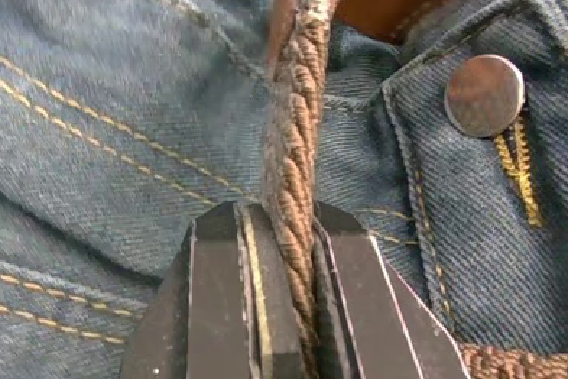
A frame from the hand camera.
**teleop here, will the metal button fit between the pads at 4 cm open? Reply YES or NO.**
YES

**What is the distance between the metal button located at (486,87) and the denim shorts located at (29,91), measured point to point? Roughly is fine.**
9 cm

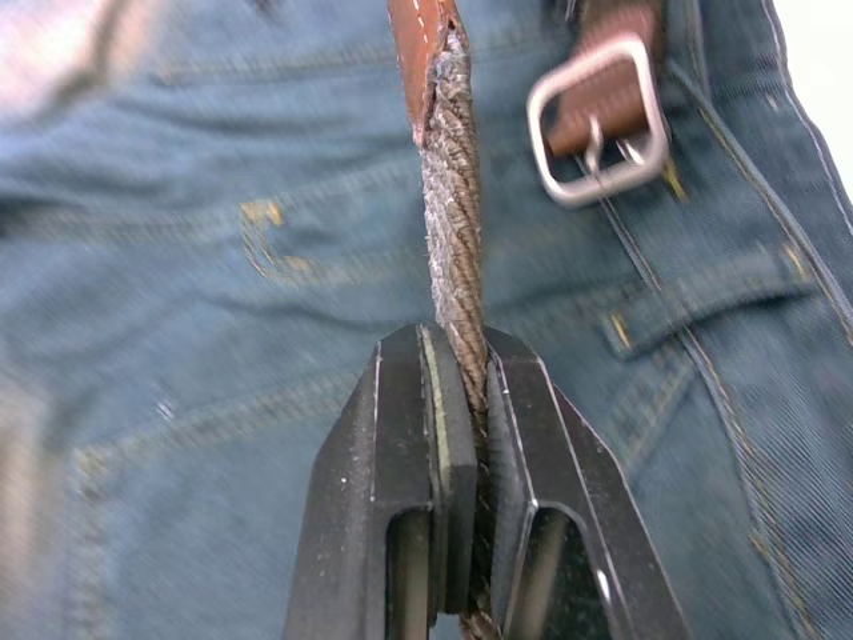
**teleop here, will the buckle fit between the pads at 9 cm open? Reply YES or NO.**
YES

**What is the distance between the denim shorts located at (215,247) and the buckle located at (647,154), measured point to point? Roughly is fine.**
18 cm

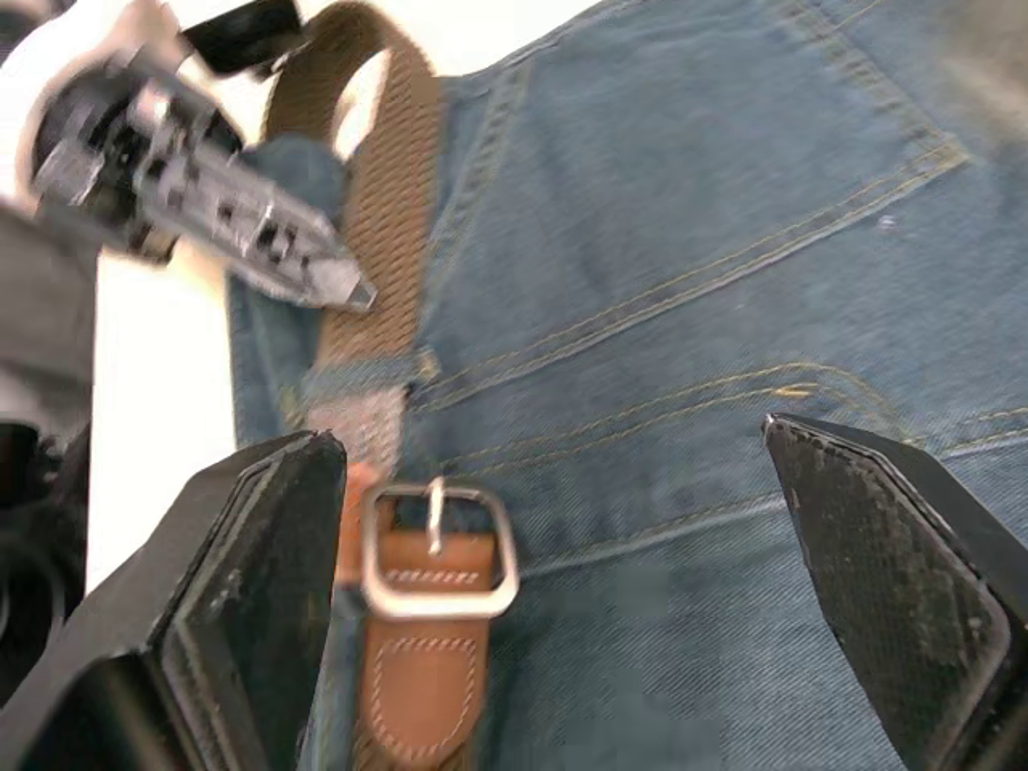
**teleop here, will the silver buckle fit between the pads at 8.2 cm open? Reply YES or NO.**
YES

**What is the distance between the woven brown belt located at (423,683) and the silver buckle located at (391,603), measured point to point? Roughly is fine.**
3 cm

